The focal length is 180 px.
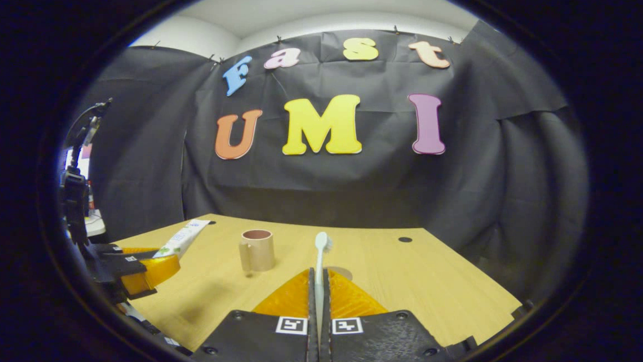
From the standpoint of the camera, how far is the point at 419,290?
0.862ft

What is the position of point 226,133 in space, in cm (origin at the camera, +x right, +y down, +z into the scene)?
(-55.9, -32.7, 91.8)

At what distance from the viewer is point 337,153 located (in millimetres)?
749

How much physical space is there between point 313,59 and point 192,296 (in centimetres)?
121.5

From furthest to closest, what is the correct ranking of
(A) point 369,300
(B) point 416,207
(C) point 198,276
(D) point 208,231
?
(B) point 416,207 > (D) point 208,231 > (C) point 198,276 > (A) point 369,300

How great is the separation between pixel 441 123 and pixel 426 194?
0.357 meters

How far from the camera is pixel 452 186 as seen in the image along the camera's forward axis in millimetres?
615

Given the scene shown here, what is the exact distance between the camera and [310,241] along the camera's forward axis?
1.918 feet

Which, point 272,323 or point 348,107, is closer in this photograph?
point 272,323

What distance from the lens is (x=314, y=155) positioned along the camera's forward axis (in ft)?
2.555

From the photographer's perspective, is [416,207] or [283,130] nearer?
[416,207]

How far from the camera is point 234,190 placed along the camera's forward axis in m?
0.885

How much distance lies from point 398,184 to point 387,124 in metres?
0.290

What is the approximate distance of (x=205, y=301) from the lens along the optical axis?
19.8 centimetres

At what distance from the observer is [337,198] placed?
2.481 ft

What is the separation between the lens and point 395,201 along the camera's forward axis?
702mm

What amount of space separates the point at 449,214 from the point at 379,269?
49.8 centimetres

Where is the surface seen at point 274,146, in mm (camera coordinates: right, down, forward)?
(-225, -190, 832)

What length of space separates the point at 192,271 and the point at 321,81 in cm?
99.8

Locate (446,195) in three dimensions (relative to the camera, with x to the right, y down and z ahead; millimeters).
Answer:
(536, 60, 629)

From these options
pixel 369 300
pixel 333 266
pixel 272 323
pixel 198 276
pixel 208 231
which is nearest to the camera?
pixel 272 323

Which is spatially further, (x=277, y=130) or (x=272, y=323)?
(x=277, y=130)

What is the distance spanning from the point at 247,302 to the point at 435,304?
354mm
